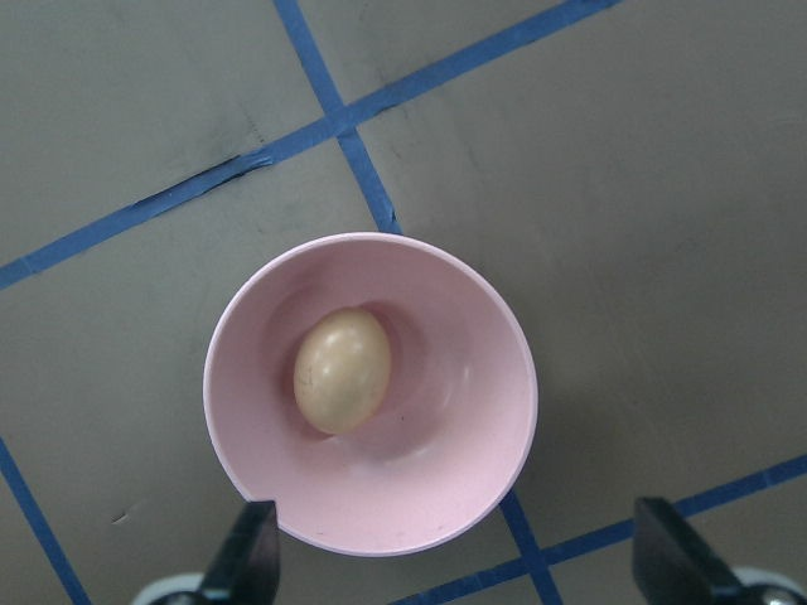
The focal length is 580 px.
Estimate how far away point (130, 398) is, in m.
0.30
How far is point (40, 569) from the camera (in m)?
0.32
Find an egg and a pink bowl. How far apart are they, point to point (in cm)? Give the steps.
Egg: at (343, 364), depth ≈ 25.4 cm
Pink bowl: at (396, 485), depth ≈ 26.9 cm
Difference across the image ≈ 6.2 cm
Depth difference = 26.9 - 25.4 = 1.5 cm
Straight-line distance = √(difference across the image² + depth difference²) = √(6.2² + 1.5²) = 6.4 cm
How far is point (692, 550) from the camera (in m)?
0.12
